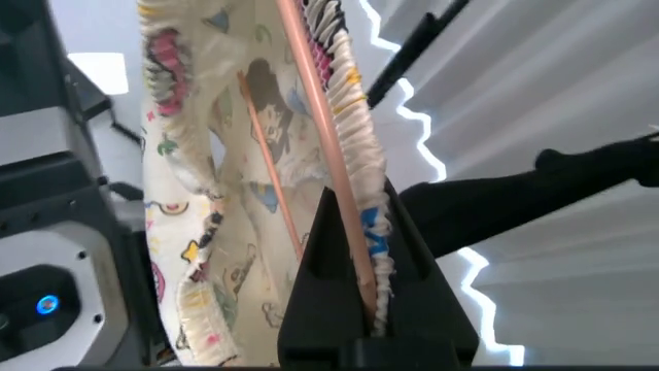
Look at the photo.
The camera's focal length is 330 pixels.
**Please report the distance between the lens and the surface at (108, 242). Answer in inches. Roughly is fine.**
14 in

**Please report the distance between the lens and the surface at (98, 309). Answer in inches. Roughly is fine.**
12 in

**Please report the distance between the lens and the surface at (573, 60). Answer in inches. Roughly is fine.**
35 in

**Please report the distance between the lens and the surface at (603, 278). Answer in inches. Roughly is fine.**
36 in

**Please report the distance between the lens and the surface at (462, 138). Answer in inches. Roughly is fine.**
51 in

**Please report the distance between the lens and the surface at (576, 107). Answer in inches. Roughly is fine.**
35 in

